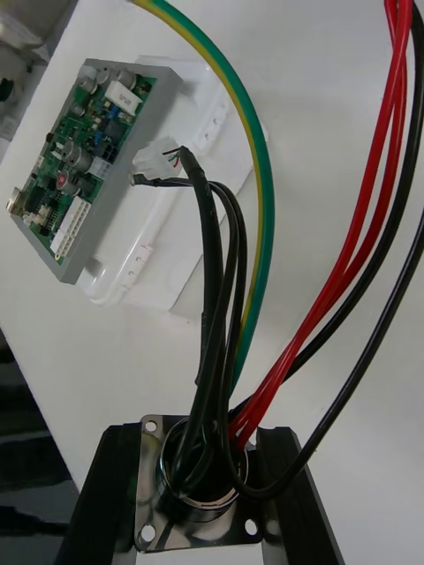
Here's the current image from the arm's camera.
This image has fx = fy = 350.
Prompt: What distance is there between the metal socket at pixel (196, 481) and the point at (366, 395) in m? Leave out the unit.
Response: 0.227

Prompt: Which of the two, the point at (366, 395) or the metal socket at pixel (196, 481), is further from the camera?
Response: point at (366, 395)

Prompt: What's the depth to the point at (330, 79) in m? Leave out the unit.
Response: 0.360

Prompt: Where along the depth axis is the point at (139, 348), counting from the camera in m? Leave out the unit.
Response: 0.428

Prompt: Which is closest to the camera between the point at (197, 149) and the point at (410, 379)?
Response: point at (410, 379)

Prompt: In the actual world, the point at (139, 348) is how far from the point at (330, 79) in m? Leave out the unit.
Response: 0.371

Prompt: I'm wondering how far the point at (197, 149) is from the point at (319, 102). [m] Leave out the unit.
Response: 0.152

